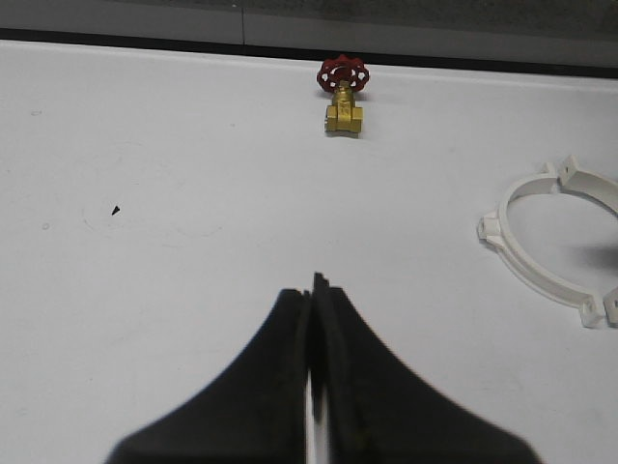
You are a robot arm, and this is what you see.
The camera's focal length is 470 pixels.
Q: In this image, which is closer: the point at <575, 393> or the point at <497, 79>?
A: point at <575, 393>
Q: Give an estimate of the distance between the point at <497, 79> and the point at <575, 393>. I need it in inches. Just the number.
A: 13.8
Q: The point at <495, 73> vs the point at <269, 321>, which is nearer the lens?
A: point at <269, 321>
